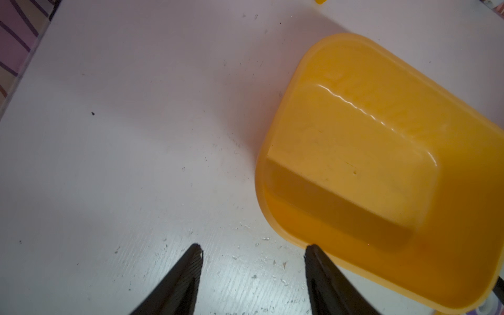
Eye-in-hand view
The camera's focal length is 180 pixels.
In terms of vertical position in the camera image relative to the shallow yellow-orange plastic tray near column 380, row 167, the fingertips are further down.
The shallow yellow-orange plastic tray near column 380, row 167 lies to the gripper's right.
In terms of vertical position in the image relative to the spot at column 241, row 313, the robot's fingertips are further up.
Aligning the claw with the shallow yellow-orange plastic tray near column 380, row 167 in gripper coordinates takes 6.2in to the right and 0.9in down.
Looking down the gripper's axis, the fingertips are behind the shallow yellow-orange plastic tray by 4.9in.
